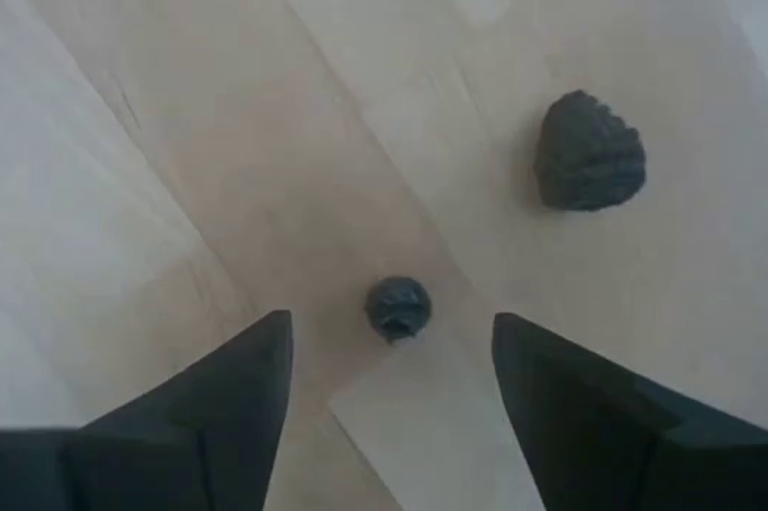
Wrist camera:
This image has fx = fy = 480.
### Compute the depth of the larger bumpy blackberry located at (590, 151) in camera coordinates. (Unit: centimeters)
Its depth is about 10 cm.

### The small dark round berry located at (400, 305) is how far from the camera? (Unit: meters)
Depth: 0.10 m.

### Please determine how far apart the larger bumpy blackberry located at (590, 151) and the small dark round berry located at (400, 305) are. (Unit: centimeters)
5 cm

